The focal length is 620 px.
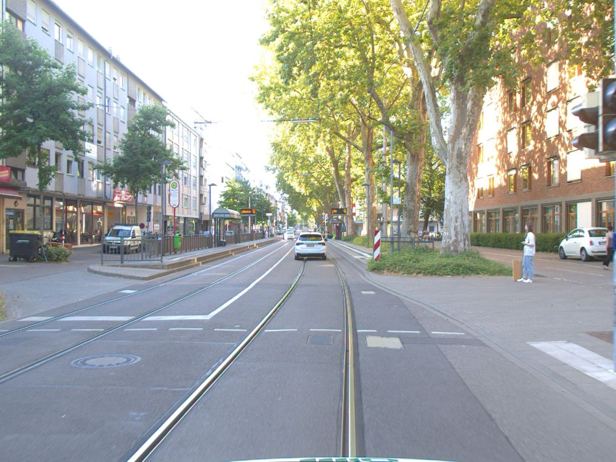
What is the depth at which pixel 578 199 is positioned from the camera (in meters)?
37.6

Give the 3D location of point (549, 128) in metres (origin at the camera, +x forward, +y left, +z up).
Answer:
(41.68, -16.28, 6.60)

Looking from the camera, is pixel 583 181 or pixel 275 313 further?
pixel 583 181

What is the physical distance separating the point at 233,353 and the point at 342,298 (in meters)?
6.73

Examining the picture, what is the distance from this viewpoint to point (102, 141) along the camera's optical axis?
50257mm

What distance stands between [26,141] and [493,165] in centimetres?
3933

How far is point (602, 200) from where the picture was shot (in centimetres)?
3517

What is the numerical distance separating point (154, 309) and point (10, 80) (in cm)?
1919

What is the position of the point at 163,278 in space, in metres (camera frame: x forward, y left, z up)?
(19.94, 4.62, -1.44)

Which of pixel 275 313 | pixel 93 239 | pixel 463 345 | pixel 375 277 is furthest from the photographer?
pixel 93 239

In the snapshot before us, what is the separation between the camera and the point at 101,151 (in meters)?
49.9

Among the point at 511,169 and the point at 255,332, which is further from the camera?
the point at 511,169

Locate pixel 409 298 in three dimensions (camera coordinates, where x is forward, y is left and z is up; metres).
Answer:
(14.47, -2.36, -1.51)

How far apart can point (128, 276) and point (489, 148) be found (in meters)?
42.8

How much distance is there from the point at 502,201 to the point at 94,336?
4695 centimetres

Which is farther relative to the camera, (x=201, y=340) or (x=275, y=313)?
(x=275, y=313)

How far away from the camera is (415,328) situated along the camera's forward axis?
994cm

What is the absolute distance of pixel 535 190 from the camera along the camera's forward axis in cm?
4438

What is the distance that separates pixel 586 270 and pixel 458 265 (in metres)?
5.52

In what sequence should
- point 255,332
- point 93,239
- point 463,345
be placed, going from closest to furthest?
point 463,345 < point 255,332 < point 93,239

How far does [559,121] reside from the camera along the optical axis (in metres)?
40.5

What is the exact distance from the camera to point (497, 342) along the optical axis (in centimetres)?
896

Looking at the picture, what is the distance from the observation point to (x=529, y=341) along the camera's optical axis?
29.7 ft
